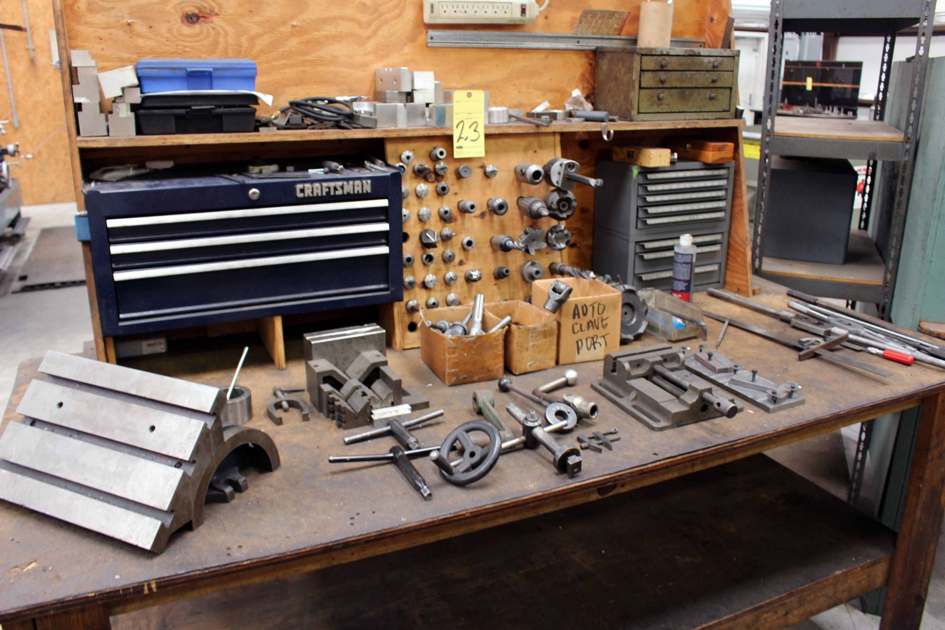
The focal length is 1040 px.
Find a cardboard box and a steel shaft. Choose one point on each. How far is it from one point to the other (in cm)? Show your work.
Cardboard box: at (584, 318), depth ~ 210.1 cm
Steel shaft: at (388, 428), depth ~ 184.2 cm
Offset across the image ~ 42.3 cm
Depth offset = 210.1 - 184.2 = 25.9 cm
Total distance = sqrt(offset across the image**2 + depth offset**2) = sqrt(42.3**2 + 25.9**2) = 49.6 cm
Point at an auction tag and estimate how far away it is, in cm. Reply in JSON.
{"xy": [469, 124], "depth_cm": 218.7}
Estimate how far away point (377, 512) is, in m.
1.622
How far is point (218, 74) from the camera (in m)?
1.983
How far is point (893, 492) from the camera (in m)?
2.472
